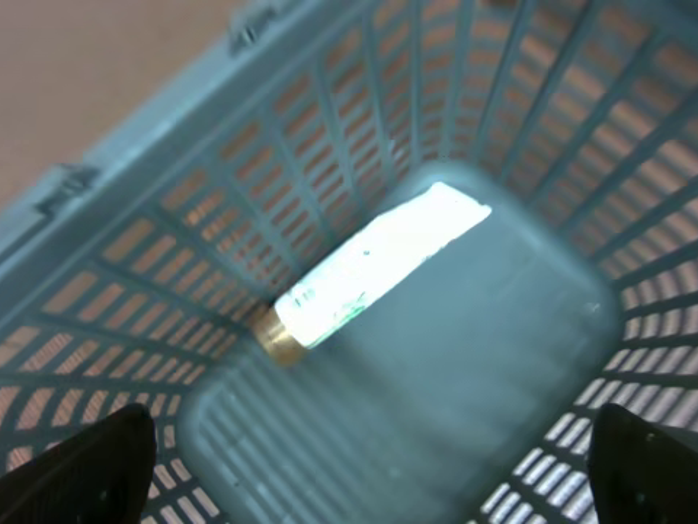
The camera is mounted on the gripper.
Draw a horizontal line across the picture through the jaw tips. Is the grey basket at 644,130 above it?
Yes.

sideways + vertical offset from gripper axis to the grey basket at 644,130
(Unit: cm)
It's 16.3 centimeters right and 2.2 centimeters up in the gripper's frame.

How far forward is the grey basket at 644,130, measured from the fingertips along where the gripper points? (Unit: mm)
Still 206 millimeters.

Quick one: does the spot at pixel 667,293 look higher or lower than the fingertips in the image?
In the image, the spot at pixel 667,293 appears higher than the fingertips.

